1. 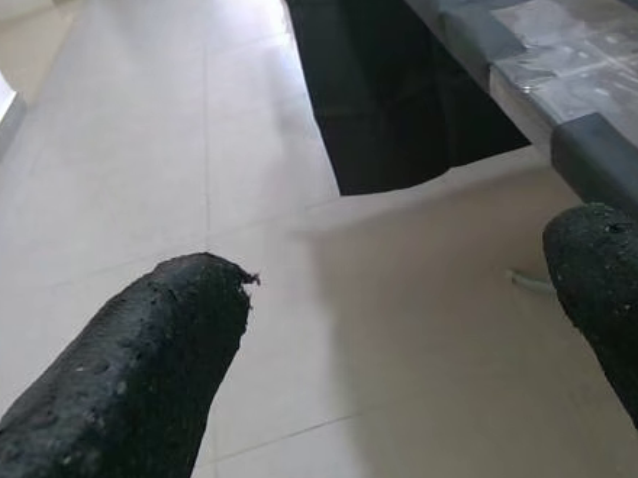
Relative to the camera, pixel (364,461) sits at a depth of 906 mm.
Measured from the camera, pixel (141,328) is 75 mm away.
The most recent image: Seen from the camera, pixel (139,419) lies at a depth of 68 mm.
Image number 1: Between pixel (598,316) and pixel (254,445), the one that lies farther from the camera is pixel (254,445).
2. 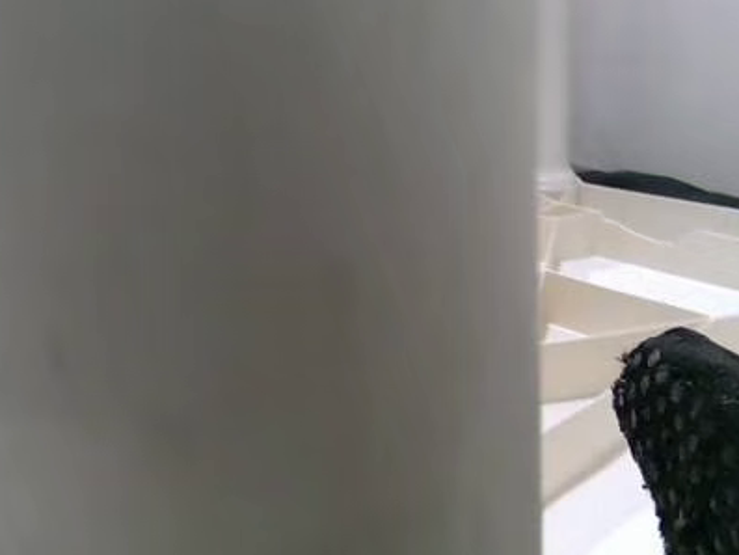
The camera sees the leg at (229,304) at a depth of 49 mm.
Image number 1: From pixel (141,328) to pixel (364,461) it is 895 mm.
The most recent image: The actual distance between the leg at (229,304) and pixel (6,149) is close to 17 mm.
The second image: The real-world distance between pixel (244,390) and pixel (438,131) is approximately 22 mm.
